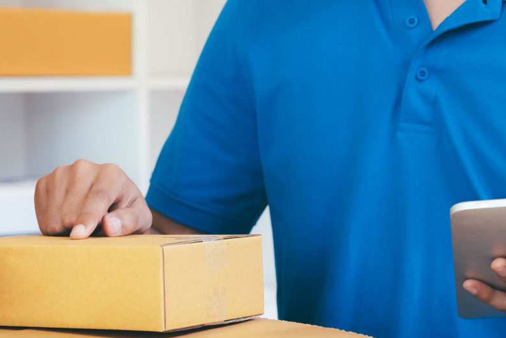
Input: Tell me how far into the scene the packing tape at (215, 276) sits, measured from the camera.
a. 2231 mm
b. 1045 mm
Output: b
